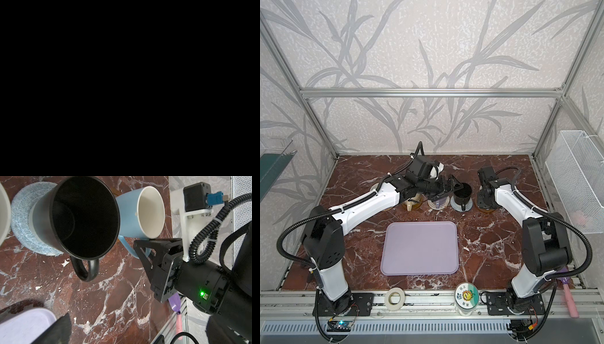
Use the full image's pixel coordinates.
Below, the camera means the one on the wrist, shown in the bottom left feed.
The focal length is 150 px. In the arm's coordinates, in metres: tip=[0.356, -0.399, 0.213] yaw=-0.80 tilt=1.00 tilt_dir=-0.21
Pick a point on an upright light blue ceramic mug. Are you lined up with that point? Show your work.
Upright light blue ceramic mug: pixel (134, 214)
Spot straight below the gripper: (30, 278)
Gap right in the picture ≈ 0.104 m
Gap up in the picture ≈ 0.089 m
Picture right, in the arm's axes = (cos(yaw), sin(yaw)) = (cos(-0.80), sin(-0.80)) = (0.697, -0.717)
Picture up, in the arm's axes = (-sin(yaw), cos(yaw)) = (0.717, 0.697)
Move = gap right × picture right + gap up × picture up = 0.104 × (0.697, -0.717) + 0.089 × (0.717, 0.697) = (0.136, -0.013) m
Goal = tip + move = (0.356, -0.399) + (0.136, -0.013) = (0.492, -0.412) m
Distance to move = √(0.136² + (-0.013)²) = 0.137 m
Lined up (within 0.02 m)? 0.137 ≥ 0.02, so no
